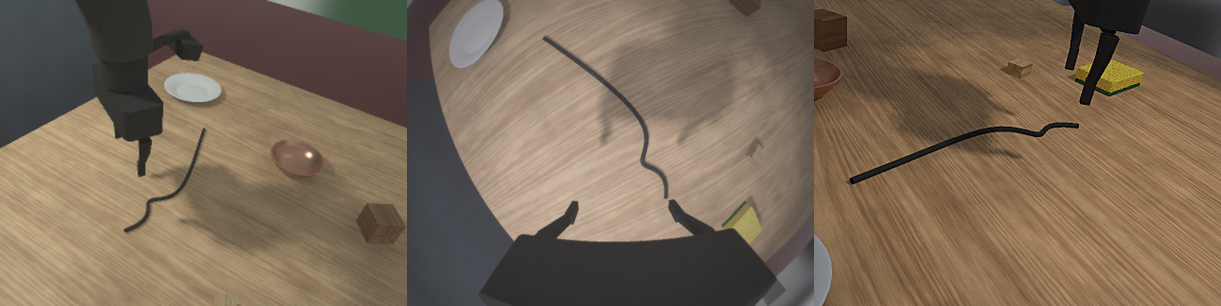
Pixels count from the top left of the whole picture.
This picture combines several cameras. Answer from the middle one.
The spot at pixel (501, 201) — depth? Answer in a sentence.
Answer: The depth of the spot at pixel (501, 201) is 10.3 inches.
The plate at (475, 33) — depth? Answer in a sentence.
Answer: The depth of the plate at (475, 33) is 7.5 inches.
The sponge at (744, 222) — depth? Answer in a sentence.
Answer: The depth of the sponge at (744, 222) is 9.5 inches.
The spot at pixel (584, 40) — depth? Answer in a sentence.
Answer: The depth of the spot at pixel (584, 40) is 8.2 inches.
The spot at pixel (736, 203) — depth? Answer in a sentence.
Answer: The depth of the spot at pixel (736, 203) is 10.3 inches.
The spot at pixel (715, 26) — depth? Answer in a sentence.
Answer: The depth of the spot at pixel (715, 26) is 7.7 inches.
